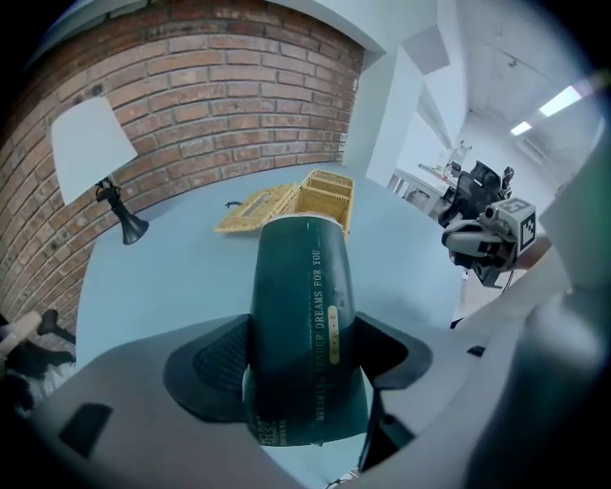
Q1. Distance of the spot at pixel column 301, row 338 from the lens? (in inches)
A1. approximately 3.3in

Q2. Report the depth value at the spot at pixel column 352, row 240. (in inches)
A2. approximately 13.9in

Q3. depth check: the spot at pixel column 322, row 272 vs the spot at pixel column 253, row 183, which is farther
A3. the spot at pixel column 253, row 183

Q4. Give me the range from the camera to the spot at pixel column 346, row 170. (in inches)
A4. approximately 28.2in

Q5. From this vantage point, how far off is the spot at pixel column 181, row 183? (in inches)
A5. approximately 15.9in

